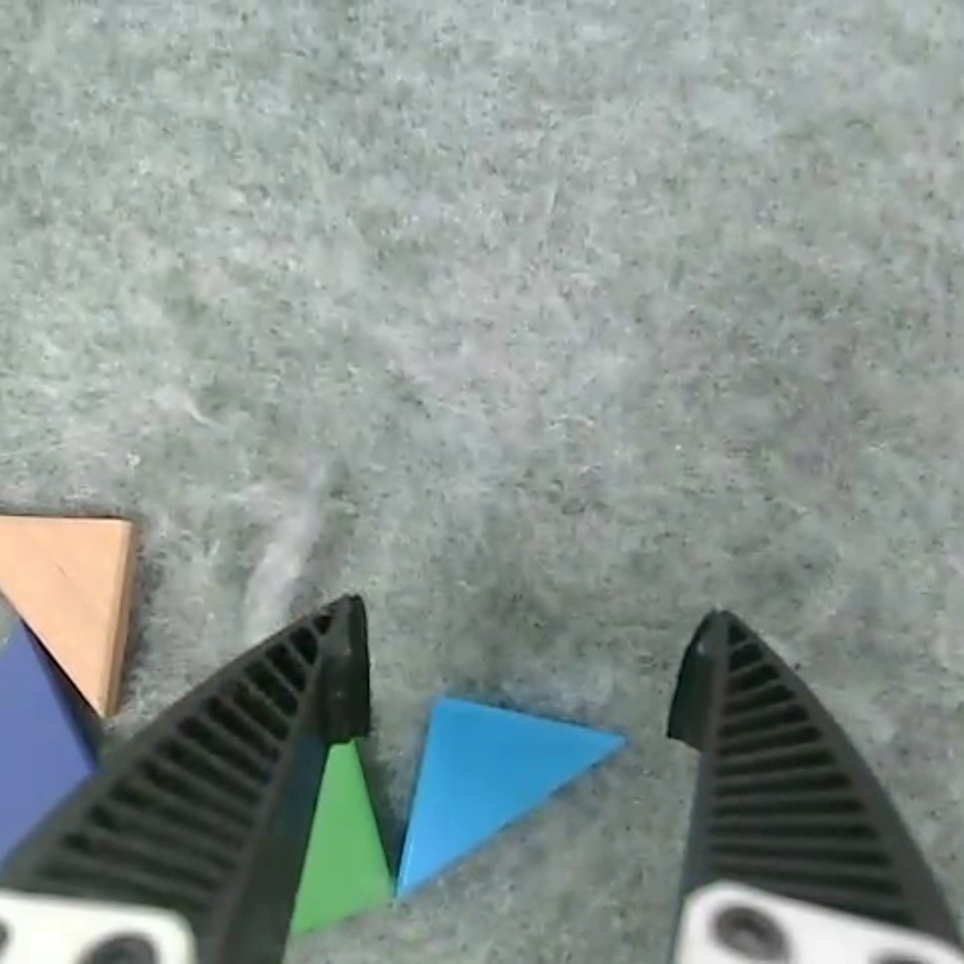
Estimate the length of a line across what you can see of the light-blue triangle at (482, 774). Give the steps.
Physical size ≈ 2.4 cm
Edge pixels: (436, 707), (514, 819)
Size in the image = √((514 − 436)² + (819 − 707)²) = 136 px
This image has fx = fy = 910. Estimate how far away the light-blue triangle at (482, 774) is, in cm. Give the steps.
Depth = focal length × physical size ÷ size in the image = 910 × 2.4 ÷ 136 = 16.1 cm
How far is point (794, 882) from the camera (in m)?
0.08
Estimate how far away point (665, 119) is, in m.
0.21
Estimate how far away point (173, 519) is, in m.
0.18
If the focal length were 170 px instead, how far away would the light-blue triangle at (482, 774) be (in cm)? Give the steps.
Depth = focal length × physical size ÷ size in the image = 170 × 2.4 ÷ 136 = 3.0 cm
